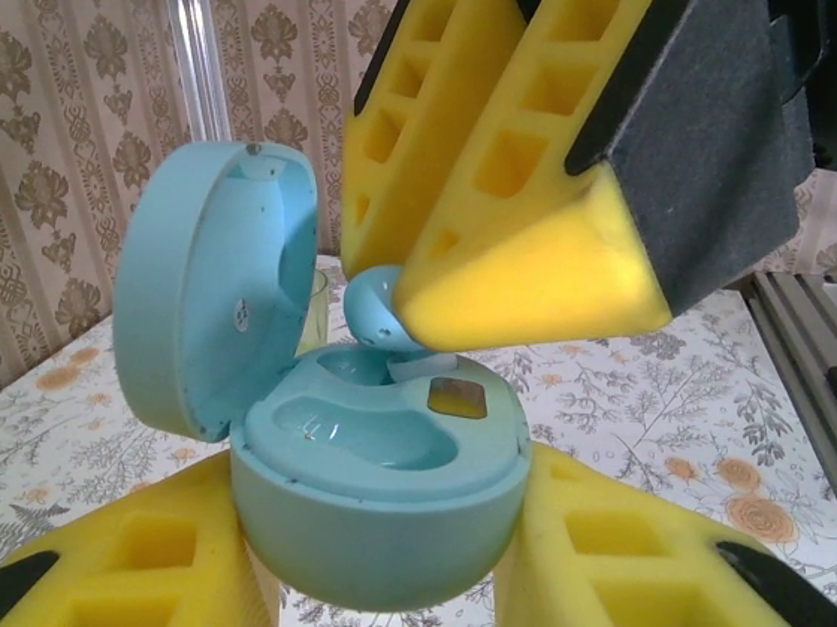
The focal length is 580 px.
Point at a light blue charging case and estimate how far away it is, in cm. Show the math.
Pixel: (384, 493)
Edges: (142, 200), (479, 578)
Size in pixels = √((479 − 142)² + (578 − 200)²) = 506 px
Real size ≈ 5.7 cm
Depth = focal length × real size ÷ size in pixels = 580 × 5.7 ÷ 506 = 6.5 cm
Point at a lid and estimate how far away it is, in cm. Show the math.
Pixel: (212, 299)
Edges: (191, 437), (235, 143)
Size in pixels = √((235 − 191)² + (437 − 143)²) = 297 px
Real size ≈ 3.6 cm
Depth = focal length × real size ÷ size in pixels = 580 × 3.6 ÷ 297 = 7.0 cm
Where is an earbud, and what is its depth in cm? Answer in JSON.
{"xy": [377, 317], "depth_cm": 9.4}
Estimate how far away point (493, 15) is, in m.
0.102
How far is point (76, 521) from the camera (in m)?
0.068
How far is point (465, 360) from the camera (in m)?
0.099
